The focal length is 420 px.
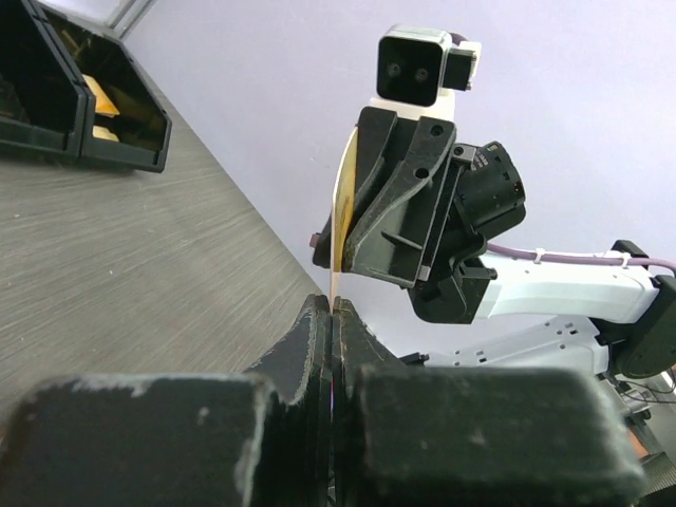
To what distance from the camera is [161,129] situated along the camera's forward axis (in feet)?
1.721

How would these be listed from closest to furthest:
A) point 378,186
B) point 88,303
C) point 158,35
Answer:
point 378,186 < point 88,303 < point 158,35

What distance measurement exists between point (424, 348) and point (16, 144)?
69.9 cm

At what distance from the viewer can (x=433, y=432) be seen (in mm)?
31

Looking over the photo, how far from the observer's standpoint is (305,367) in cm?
8.3

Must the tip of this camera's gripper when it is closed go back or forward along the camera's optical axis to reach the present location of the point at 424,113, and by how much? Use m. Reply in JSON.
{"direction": "forward", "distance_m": 0.121}

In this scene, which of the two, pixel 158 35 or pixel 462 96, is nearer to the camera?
pixel 462 96

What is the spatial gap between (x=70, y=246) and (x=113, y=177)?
140 millimetres

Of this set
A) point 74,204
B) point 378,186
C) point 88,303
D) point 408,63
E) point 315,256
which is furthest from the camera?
point 74,204

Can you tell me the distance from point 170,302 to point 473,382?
460mm

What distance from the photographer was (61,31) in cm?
47.9

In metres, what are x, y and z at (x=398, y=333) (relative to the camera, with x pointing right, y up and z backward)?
(0.118, -0.153, -0.821)

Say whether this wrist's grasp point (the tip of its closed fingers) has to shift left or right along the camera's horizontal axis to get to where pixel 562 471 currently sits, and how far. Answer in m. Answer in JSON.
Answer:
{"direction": "right", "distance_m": 0.019}

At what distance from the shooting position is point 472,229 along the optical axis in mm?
336

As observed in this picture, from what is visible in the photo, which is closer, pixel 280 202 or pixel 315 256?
pixel 315 256

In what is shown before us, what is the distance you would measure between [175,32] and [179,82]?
0.289 feet

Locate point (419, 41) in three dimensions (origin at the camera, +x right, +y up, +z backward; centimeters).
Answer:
(4.9, 12.9, -24.8)

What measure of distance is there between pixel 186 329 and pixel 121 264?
94mm

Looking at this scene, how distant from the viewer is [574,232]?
68.6cm

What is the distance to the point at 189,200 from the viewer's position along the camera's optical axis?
1.973 ft

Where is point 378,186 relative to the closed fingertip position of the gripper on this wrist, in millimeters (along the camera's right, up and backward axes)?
(25, 57, -83)

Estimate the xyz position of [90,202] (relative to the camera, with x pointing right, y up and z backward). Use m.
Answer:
(-0.267, 0.058, -0.442)

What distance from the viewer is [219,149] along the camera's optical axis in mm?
783

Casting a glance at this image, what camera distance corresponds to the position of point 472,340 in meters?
0.790

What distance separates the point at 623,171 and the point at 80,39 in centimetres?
78.9

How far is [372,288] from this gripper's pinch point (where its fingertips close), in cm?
65.9

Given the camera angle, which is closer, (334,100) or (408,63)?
(408,63)
